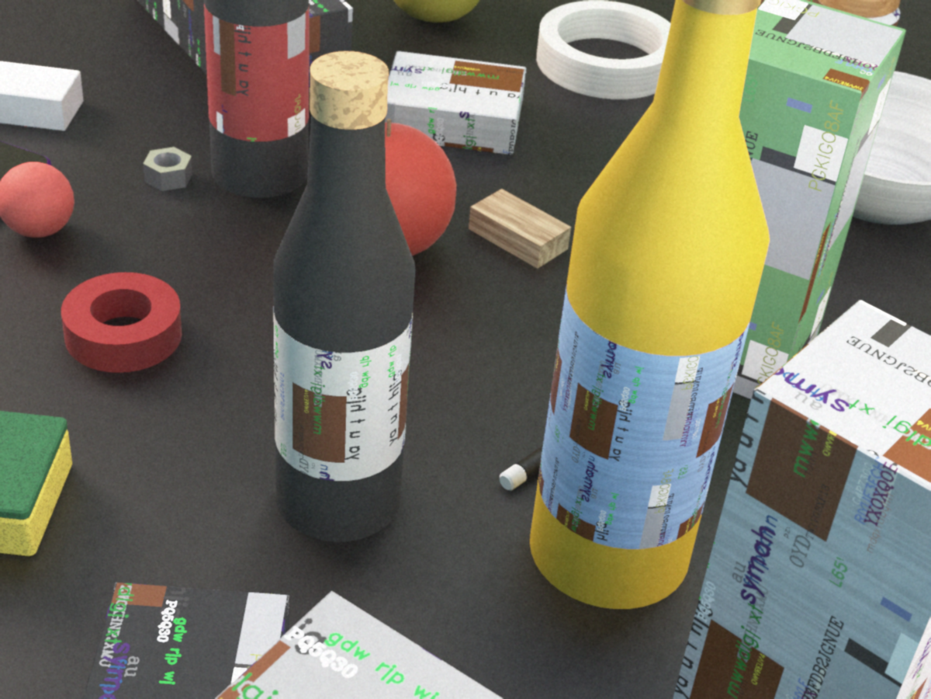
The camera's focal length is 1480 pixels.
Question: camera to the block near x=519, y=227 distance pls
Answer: 87.1 cm

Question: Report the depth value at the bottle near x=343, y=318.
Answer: 60.6 cm

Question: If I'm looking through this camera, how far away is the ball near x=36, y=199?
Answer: 82.7 cm

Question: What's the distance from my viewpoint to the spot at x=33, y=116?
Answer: 94.0 cm

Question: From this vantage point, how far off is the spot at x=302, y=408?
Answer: 64.3 cm

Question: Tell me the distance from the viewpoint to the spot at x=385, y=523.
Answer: 69.9 cm

